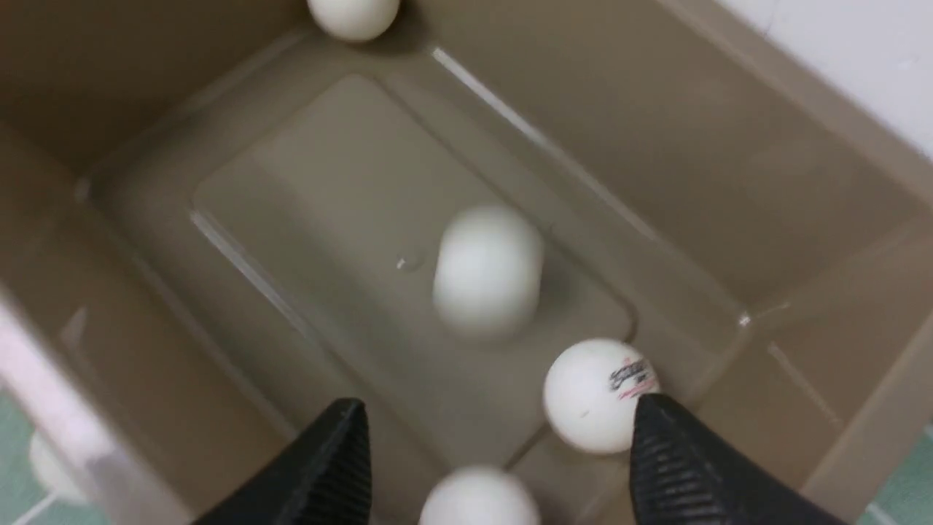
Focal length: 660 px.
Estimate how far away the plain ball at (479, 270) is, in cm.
24.8
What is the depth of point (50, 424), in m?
0.155
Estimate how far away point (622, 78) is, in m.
0.237
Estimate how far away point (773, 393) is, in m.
0.210
